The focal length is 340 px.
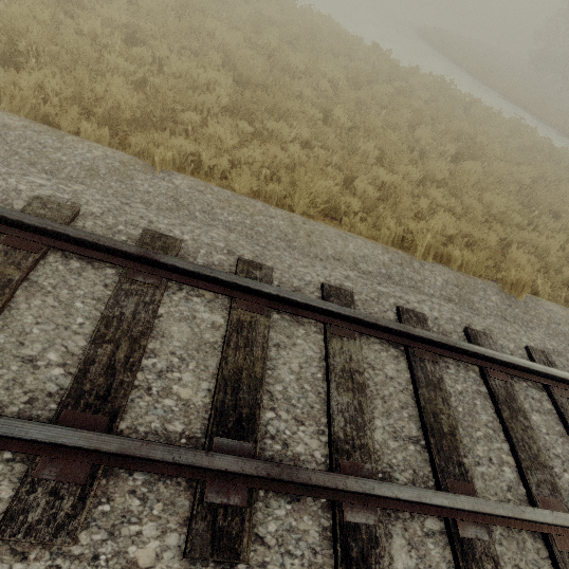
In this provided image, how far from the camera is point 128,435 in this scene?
2.22 m

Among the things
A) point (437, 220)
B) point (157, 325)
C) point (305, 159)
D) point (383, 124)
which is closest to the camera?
point (157, 325)

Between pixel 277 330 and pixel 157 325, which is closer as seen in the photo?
pixel 157 325

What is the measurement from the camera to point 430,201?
762 centimetres

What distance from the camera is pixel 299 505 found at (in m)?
2.37

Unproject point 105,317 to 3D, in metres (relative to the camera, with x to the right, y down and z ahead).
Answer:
(-1.41, 0.26, 2.60)

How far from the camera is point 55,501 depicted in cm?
184

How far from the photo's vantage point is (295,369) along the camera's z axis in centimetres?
305

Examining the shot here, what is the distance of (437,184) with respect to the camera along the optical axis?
8.63 metres

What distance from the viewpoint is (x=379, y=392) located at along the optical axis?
3.26 meters

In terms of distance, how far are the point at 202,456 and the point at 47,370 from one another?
1.23 m

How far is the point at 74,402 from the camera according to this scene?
2.17 m

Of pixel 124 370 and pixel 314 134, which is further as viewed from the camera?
pixel 314 134

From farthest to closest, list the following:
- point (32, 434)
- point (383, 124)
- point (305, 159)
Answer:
1. point (383, 124)
2. point (305, 159)
3. point (32, 434)

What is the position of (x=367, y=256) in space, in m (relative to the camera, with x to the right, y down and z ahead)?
(1.16, -0.40, 4.85)

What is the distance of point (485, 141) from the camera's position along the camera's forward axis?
1158 centimetres

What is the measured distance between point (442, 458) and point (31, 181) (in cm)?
462

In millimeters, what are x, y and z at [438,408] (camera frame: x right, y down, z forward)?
(1477, 1200, 3340)

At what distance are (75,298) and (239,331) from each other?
1361mm

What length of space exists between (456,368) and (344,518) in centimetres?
223

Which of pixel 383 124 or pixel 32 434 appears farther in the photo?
pixel 383 124

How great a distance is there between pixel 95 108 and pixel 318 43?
9778 mm

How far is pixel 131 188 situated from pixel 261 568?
377cm
